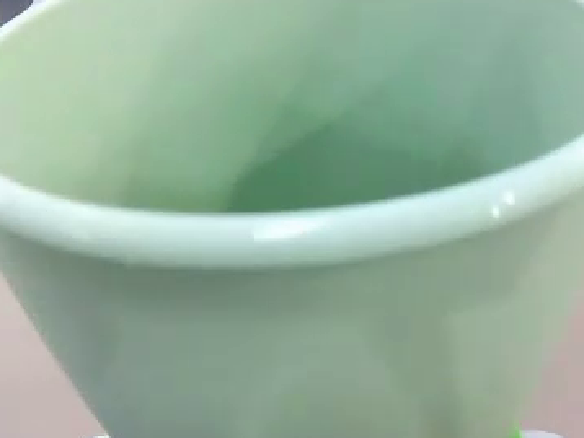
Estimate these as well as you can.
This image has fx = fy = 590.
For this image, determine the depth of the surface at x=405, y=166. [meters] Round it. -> 0.12 m.
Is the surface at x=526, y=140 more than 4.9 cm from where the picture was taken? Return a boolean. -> True
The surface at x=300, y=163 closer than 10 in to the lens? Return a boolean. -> True
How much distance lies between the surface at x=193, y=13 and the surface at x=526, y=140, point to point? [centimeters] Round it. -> 6 cm.
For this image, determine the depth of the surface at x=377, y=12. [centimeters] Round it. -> 11 cm.
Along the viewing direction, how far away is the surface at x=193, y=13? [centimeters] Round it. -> 11 cm.
